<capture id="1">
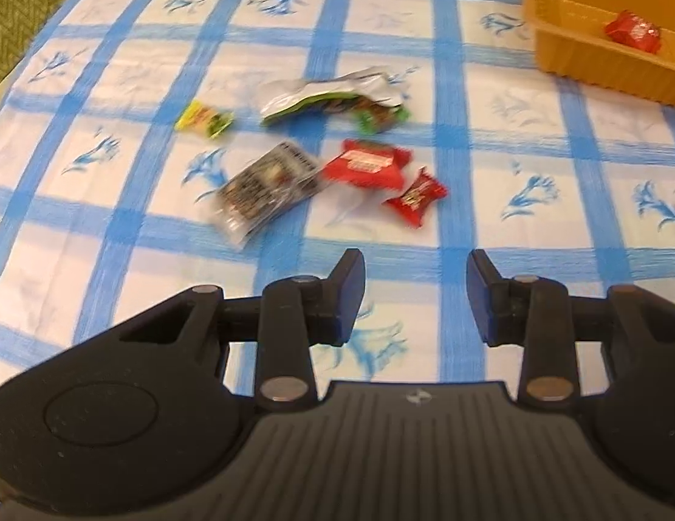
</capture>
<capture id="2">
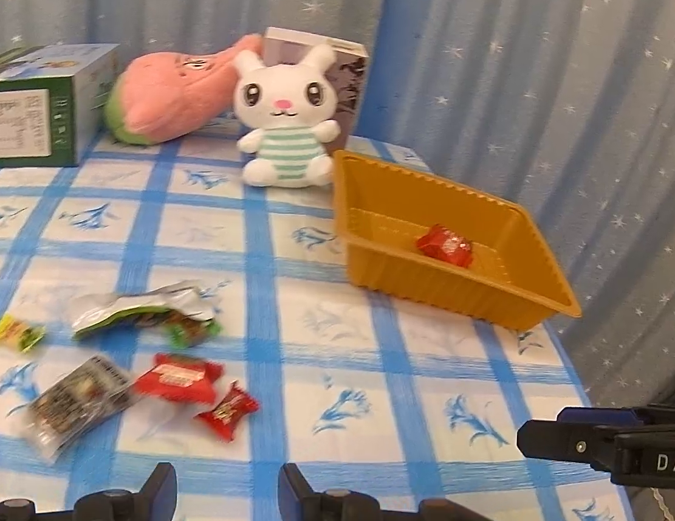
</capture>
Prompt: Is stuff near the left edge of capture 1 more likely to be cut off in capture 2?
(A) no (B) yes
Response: B

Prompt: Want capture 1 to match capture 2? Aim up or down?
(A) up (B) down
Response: A

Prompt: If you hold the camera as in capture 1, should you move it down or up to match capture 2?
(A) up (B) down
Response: A

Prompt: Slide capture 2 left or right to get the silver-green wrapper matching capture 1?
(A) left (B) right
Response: B

